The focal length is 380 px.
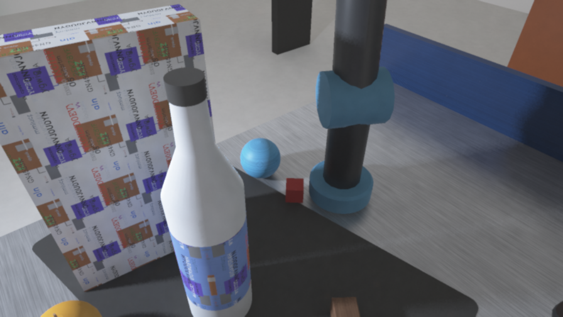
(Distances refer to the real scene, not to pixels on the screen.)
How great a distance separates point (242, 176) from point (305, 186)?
0.351 ft

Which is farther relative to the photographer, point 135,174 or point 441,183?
point 441,183

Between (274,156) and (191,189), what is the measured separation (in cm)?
29.9

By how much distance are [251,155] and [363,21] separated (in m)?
0.267

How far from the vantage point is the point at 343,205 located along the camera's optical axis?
568 millimetres

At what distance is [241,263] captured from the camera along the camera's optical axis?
0.394 meters

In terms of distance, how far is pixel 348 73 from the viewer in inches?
18.31

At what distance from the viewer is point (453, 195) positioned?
616 mm

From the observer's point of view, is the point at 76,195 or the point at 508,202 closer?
the point at 76,195

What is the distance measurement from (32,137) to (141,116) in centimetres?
9.6

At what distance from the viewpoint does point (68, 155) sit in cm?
37.0

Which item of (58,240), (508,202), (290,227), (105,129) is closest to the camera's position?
(105,129)

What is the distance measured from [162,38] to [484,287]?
1.575 feet

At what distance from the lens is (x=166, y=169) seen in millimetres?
443

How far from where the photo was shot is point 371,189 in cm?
58.1

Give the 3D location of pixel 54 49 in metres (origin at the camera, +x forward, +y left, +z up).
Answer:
(0.315, 0.187, 0.090)

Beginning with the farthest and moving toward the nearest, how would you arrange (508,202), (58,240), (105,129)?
(508,202)
(58,240)
(105,129)

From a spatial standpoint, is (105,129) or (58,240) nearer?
(105,129)

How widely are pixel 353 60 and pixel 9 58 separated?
0.339 metres

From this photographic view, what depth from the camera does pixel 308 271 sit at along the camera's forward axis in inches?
19.83

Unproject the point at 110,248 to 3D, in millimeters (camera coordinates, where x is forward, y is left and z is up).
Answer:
(462, 207, -109)

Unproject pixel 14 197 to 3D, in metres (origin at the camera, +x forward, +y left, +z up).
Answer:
(1.890, 1.321, -0.191)

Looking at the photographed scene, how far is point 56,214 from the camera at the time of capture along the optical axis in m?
0.398
